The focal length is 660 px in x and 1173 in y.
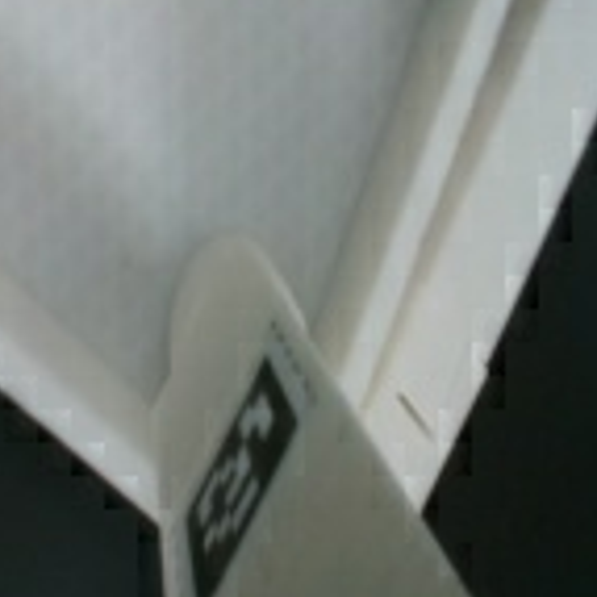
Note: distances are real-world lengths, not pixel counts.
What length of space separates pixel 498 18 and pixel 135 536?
0.12 m

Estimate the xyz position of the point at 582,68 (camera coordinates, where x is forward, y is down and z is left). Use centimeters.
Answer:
(16.1, -3.0, -6.6)

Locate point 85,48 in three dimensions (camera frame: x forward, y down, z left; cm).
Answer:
(15.9, -3.5, 5.2)

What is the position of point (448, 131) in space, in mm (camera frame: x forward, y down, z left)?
(159, -22, -35)

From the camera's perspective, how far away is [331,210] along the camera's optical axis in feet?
0.59

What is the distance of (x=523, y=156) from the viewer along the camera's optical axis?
16.1 centimetres

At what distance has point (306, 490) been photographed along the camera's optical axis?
0.08 m

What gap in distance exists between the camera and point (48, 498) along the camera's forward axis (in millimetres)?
175

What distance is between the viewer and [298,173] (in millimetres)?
177

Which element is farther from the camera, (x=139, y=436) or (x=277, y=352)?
(x=139, y=436)

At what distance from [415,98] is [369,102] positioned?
1.3 centimetres

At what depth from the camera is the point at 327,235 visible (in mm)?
181

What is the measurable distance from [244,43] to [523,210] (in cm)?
7.2

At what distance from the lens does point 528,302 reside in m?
0.20

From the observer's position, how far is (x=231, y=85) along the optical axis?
6.67 inches

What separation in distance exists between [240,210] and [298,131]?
0.064 ft

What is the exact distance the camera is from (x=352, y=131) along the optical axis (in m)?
0.18

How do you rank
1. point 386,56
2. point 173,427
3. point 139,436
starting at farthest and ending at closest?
1. point 386,56
2. point 139,436
3. point 173,427

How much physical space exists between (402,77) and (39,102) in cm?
9.4

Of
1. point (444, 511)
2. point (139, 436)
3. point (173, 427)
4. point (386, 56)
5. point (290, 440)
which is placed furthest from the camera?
point (444, 511)

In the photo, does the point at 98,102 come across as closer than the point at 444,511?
Yes

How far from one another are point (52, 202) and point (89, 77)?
20mm
